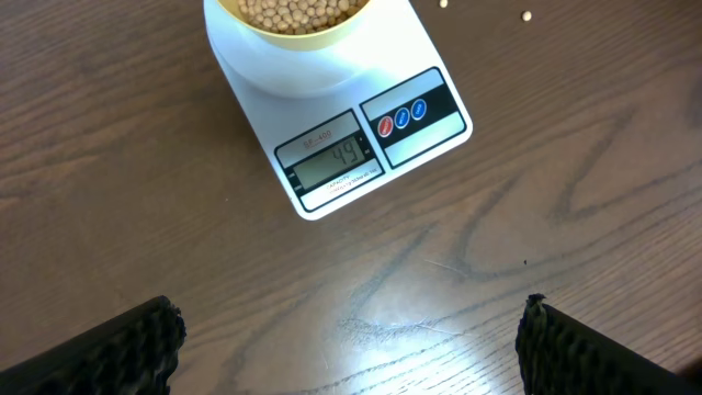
Aiming the tool tip at the bowl at 313,42 without moving forward requires 2.6 cm to the left and 6.2 cm up.
Along the gripper's own axes, the scale at 376,119 is offset from the fingertips by 1.7 cm to the right, 0.7 cm up and 19.8 cm forward.
Ignoring sideways offset, the bowl at 313,42 is ahead of the fingertips along the gripper's axis by 17.5 cm.
The display at 342,157 lies ahead of the gripper tips, along the gripper axis, by 18.5 cm.
